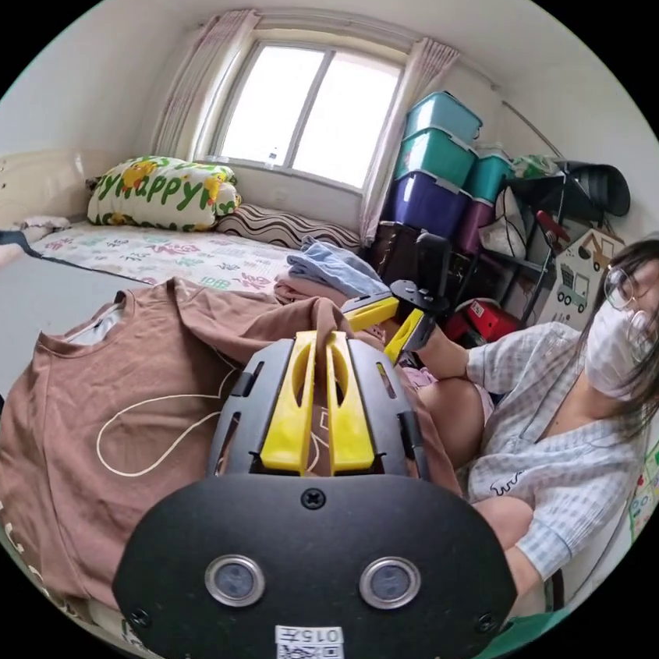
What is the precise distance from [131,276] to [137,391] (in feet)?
1.621

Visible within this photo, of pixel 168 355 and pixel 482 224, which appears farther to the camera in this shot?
pixel 482 224

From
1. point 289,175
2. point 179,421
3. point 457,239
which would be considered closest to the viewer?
point 179,421

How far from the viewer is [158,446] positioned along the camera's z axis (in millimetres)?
171

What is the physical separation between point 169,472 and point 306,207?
190.3cm

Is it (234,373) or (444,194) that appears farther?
(444,194)

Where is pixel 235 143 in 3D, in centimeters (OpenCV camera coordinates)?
(-87.0, -177.1, 150.8)

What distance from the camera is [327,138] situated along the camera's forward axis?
1.551 m

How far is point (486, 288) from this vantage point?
1.269 m

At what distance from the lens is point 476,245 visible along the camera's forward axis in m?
1.118

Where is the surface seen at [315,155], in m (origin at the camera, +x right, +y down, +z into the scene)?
(-0.110, -1.594, 1.630)

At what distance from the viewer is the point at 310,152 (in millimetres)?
1611

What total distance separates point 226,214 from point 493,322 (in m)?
1.775

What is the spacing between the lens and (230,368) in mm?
309

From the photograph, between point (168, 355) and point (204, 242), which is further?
point (204, 242)

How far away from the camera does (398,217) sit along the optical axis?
1.298 metres

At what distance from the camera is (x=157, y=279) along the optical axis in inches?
20.21

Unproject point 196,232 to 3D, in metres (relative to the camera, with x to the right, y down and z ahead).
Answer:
(-0.863, -0.631, 1.179)

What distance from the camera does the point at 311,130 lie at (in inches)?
59.40

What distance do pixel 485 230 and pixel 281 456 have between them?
1467 millimetres

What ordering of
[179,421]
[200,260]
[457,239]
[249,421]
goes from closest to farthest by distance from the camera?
[249,421], [179,421], [200,260], [457,239]

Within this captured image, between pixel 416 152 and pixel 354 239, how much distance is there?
78.2cm

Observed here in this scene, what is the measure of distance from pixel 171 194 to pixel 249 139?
1113mm
